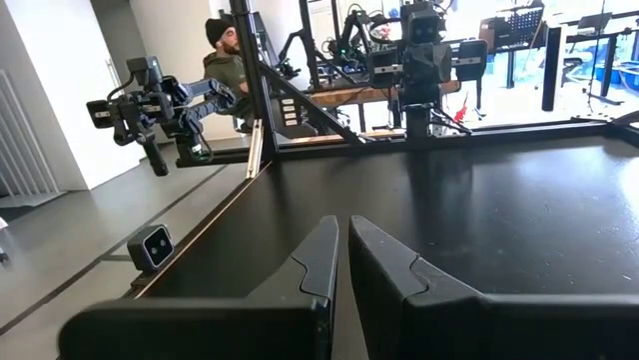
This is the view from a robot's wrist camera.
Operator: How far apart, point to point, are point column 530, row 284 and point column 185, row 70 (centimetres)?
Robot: 421.9
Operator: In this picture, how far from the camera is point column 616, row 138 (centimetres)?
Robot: 60.3
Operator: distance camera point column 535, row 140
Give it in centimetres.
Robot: 66.0
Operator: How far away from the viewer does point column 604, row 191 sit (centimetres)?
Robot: 44.5
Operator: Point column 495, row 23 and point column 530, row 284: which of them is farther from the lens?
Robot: point column 495, row 23
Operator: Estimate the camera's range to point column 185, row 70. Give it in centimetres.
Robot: 386.9
